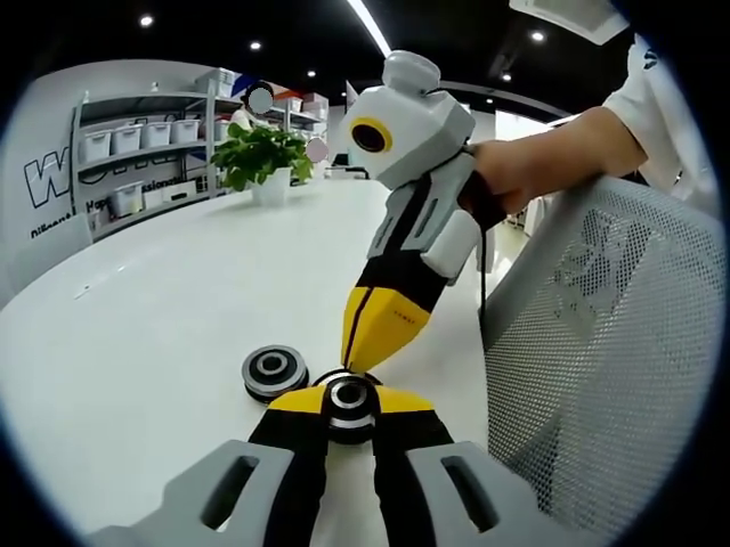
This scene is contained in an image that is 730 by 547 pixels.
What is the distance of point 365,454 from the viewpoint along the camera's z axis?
10.4 centimetres

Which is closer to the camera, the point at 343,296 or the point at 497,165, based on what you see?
the point at 497,165

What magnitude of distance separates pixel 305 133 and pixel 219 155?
3.677 meters

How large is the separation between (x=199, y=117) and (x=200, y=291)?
3190mm

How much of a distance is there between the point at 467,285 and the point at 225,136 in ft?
9.232

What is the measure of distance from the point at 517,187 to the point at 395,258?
11.3 cm

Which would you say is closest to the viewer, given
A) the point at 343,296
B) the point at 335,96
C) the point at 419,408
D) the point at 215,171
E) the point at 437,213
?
the point at 419,408

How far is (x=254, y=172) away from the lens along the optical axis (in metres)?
0.678

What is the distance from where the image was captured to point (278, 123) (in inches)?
129.27

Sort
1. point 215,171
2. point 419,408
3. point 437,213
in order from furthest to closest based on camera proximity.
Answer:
point 215,171 > point 437,213 > point 419,408

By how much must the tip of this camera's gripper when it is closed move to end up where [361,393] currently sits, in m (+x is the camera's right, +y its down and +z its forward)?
(-0.003, 0.005, 0.007)

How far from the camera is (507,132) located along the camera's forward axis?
419.0 centimetres

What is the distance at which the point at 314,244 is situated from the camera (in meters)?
0.392

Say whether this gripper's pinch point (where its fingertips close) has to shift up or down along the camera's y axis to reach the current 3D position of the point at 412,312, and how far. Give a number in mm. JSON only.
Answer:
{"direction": "up", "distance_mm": 42}

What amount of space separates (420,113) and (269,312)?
203mm

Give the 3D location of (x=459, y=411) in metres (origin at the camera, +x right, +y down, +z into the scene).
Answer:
(0.063, 0.085, 0.126)

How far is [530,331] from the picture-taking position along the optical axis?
0.523 ft

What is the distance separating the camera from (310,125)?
4062 mm

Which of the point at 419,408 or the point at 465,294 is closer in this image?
the point at 419,408

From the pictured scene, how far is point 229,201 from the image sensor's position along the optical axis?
911mm

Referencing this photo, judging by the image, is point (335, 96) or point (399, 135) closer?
point (399, 135)

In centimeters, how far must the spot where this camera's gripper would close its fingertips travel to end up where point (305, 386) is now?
4.2

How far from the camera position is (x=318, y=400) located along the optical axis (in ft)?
0.302

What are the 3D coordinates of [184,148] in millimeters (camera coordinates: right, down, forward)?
(-1669, -1232, 1597)

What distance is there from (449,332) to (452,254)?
4.59 inches

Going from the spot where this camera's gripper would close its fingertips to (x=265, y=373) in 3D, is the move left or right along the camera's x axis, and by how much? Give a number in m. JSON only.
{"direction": "left", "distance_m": 0.059}

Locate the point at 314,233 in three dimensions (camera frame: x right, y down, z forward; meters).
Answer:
(-0.086, -0.085, 0.448)
